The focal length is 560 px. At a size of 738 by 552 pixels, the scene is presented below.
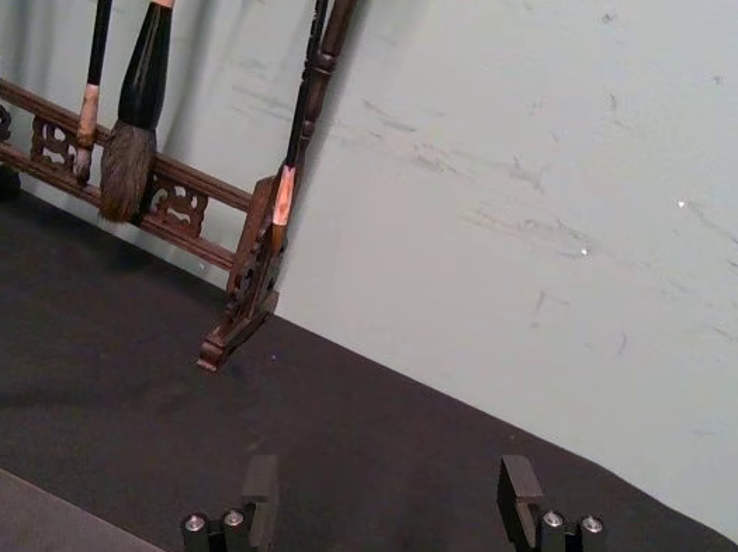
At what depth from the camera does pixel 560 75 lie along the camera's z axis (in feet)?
1.117

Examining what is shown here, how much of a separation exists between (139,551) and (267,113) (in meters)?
0.291

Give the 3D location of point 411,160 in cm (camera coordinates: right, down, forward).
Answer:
(2.9, -7.9, 38.2)

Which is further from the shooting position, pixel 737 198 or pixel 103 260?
pixel 103 260

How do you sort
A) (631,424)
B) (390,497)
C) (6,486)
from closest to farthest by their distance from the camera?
(6,486) → (390,497) → (631,424)

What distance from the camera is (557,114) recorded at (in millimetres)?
347

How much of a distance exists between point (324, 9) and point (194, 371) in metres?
0.231

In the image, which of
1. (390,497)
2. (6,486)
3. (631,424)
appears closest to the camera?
(6,486)

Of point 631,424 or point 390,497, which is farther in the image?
point 631,424

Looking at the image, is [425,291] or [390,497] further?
[425,291]

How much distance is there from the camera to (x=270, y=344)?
411 mm

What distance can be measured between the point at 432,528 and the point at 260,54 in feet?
1.076

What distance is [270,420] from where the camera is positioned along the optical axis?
33.9 centimetres

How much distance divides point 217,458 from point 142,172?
188 mm

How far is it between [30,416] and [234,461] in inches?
4.22

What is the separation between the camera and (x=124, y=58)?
42.4 centimetres

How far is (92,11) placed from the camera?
42.0cm

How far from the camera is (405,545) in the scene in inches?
11.44

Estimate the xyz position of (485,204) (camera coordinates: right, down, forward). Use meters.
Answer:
(0.079, -0.048, 0.377)

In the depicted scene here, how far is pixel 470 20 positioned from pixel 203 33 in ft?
0.614

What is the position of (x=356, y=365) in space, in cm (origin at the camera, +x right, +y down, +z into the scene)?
(-1.0, 6.9, 42.3)

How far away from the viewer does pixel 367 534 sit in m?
0.289

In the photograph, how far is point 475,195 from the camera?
0.377 m
